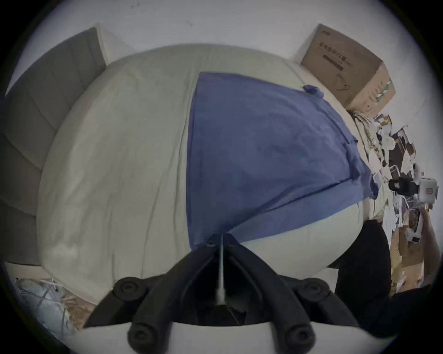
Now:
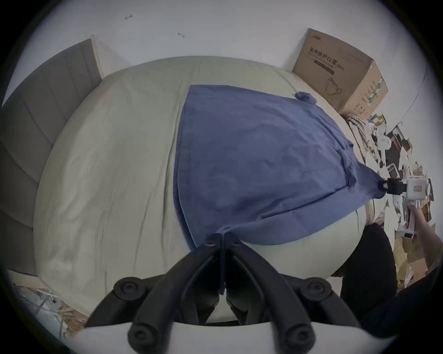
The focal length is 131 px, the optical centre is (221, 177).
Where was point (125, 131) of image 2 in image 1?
[135, 115]
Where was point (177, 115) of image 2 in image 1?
[188, 100]
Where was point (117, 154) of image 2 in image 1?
[127, 138]
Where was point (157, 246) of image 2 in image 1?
[168, 228]
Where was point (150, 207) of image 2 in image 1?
[162, 189]
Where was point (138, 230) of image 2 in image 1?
[150, 212]
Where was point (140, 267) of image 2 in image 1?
[150, 249]
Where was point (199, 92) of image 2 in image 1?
[209, 79]
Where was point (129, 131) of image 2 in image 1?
[139, 115]
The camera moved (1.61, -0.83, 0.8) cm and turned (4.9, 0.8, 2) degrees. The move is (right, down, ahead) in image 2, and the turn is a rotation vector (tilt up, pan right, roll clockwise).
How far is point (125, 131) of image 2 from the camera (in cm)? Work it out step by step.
In image 1: (135, 115)
Lens distortion: too large to triangulate
Estimated depth ~ 24.8 cm
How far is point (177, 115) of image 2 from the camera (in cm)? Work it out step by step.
In image 1: (188, 100)
Lens distortion: too large to triangulate
Estimated depth ~ 28.6 cm
